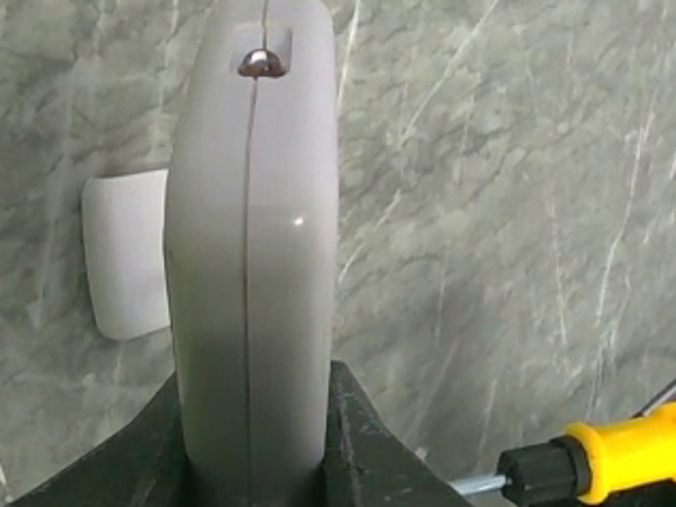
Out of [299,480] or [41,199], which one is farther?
[41,199]

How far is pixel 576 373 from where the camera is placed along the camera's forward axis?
45.6cm

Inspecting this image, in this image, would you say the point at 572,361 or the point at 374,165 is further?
the point at 572,361

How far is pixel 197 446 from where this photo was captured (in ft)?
0.304

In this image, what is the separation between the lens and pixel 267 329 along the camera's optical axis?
0.082 m

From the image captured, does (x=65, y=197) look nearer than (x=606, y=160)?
Yes

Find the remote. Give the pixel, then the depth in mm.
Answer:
(248,252), 77 mm

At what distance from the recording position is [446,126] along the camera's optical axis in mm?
347

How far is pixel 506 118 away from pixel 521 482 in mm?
220

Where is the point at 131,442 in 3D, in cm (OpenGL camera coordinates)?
(-2.5, -2.3, -10.1)

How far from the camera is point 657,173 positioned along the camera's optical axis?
0.485m

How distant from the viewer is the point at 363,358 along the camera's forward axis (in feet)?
1.096

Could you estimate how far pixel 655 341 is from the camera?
1.701 feet

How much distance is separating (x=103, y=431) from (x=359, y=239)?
0.397ft

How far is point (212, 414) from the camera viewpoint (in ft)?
0.292

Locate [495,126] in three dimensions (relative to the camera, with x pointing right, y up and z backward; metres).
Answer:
(0.069, 0.055, -0.371)

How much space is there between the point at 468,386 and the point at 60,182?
0.729 ft

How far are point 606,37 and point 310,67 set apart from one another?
14.41 inches
